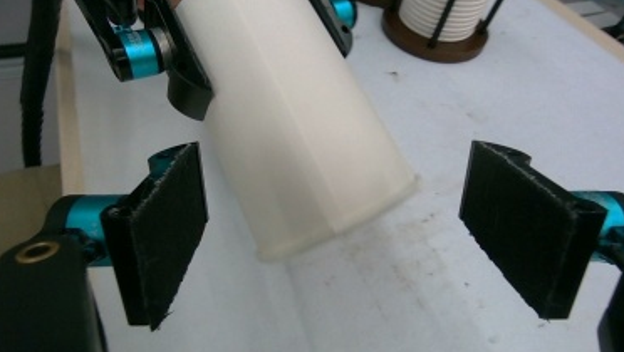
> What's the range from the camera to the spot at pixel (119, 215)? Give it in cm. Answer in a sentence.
From where the picture was taken, the spot at pixel (119, 215) is about 6.7 cm away.
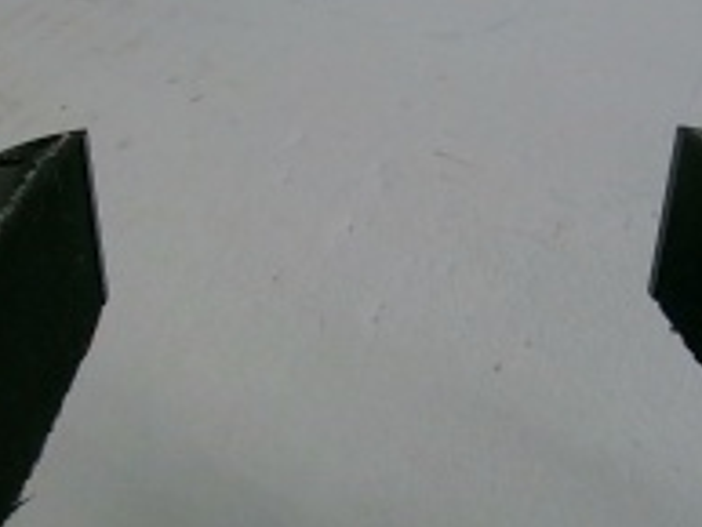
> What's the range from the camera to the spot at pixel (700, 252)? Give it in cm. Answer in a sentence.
From where the picture was taken, the spot at pixel (700, 252) is about 10.4 cm away.
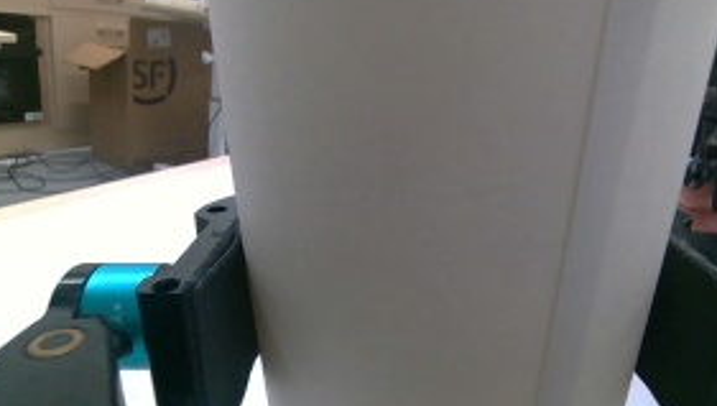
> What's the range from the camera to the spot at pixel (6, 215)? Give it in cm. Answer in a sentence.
From where the picture was taken, the spot at pixel (6, 215) is about 42.0 cm away.
